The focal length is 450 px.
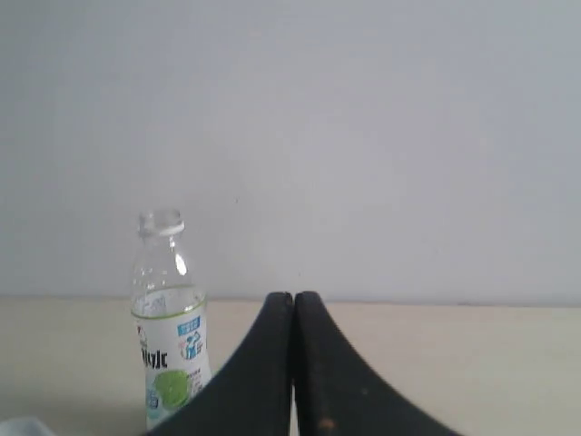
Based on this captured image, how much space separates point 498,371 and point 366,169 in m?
0.309

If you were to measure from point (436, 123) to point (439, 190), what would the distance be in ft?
0.323

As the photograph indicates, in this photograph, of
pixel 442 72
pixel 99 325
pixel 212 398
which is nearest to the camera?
pixel 212 398

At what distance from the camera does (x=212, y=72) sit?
64.9 centimetres

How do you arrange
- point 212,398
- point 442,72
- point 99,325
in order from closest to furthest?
1. point 212,398
2. point 442,72
3. point 99,325

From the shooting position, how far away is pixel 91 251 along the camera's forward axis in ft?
2.558

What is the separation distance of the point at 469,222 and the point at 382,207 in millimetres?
127

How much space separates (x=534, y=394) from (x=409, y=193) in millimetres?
293

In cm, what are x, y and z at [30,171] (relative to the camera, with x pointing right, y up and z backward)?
(-43.3, 4.9, -75.5)

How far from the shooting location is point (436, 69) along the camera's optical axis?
0.600 meters

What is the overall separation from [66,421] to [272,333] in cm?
51.9

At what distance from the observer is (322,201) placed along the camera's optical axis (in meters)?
0.688

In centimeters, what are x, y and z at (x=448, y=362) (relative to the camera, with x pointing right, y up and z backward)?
(19.5, -20.0, -55.5)

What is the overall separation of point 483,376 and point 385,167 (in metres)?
0.296

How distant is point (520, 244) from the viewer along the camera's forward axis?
25.95 inches

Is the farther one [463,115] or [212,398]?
[463,115]

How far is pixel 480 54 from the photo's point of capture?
585 millimetres

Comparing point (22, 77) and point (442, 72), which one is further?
point (22, 77)

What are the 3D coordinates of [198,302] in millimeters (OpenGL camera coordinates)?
(-86, -96, -425)

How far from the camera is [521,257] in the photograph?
0.665 m

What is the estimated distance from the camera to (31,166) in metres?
0.753

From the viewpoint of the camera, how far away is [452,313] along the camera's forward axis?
26.42 inches

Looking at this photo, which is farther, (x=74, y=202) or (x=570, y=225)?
(x=74, y=202)
